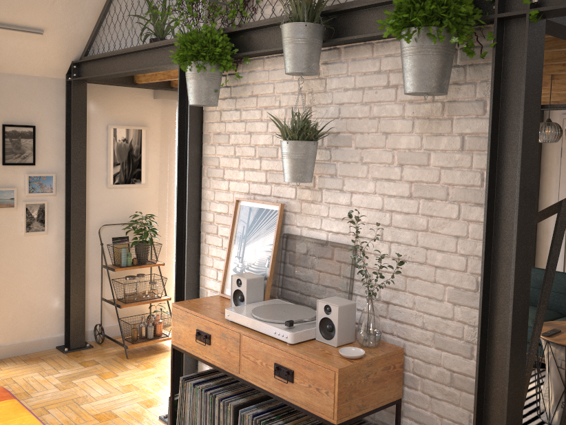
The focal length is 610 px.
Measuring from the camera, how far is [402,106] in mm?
2718

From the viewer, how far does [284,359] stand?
8.88 feet

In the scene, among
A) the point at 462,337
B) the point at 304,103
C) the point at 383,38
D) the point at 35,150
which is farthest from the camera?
the point at 35,150

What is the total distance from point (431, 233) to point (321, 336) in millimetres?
679

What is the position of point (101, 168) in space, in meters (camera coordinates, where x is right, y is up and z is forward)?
(-1.66, 0.40, 5.59)

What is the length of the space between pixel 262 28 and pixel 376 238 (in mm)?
1391

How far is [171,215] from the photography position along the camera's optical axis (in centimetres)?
610

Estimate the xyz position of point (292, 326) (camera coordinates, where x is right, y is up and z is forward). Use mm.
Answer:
(43, -523, 2819)

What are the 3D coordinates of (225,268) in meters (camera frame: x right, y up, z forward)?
(-0.33, -0.33, 3.58)

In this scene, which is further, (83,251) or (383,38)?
(83,251)

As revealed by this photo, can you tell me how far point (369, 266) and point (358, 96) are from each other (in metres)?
0.82

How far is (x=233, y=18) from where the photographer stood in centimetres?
351

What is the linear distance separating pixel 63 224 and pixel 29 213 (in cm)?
32

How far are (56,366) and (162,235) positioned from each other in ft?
5.12

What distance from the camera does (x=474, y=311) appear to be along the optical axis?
98.6 inches

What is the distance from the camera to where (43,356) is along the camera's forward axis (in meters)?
5.27

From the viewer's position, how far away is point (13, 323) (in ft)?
17.1

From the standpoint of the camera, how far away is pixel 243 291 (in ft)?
10.5

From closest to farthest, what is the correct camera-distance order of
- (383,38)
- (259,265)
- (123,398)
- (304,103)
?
(383,38) < (304,103) < (259,265) < (123,398)

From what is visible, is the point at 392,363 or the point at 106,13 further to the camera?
the point at 106,13

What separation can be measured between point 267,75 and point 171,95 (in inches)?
107

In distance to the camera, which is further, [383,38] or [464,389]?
[383,38]

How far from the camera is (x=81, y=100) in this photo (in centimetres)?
522
